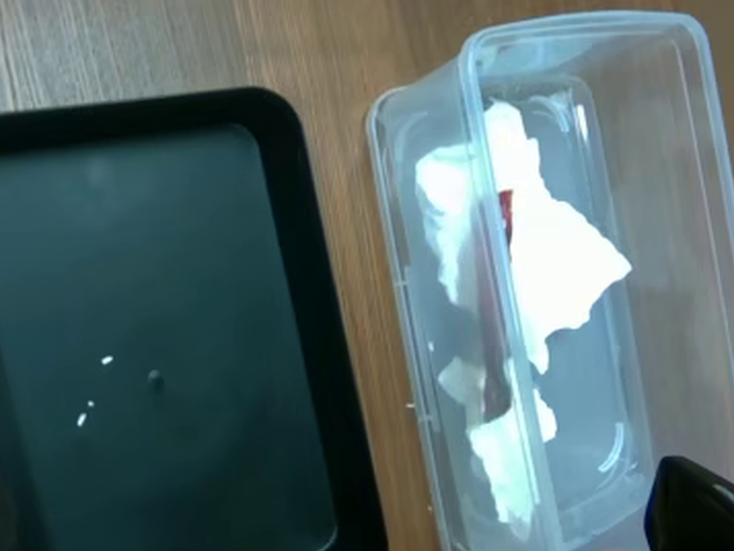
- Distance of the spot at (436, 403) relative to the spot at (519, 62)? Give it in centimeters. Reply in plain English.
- The distance separating the spot at (519, 62) and the spot at (436, 403) is roughly 21.1 centimeters.
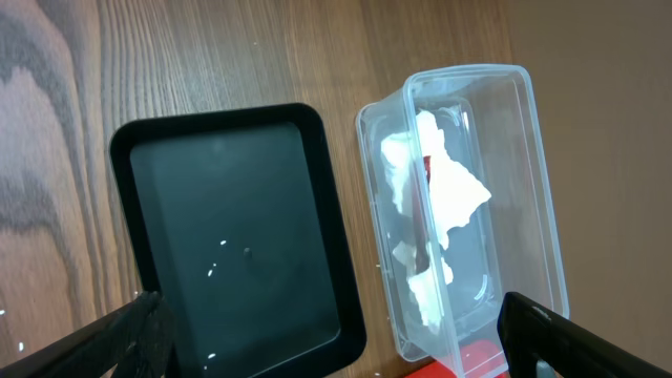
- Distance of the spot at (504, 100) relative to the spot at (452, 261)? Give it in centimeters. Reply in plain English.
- The distance separating the spot at (452, 261) and the spot at (504, 100) is roughly 22.0 centimeters.
